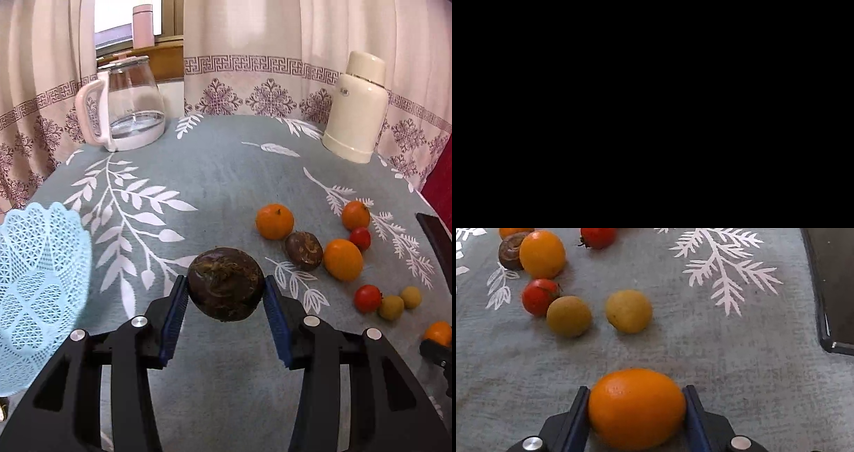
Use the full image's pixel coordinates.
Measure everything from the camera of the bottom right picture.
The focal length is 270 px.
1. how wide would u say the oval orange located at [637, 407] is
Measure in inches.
1.6
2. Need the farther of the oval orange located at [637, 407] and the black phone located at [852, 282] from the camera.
black phone
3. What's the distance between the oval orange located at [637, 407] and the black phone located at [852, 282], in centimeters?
16.6
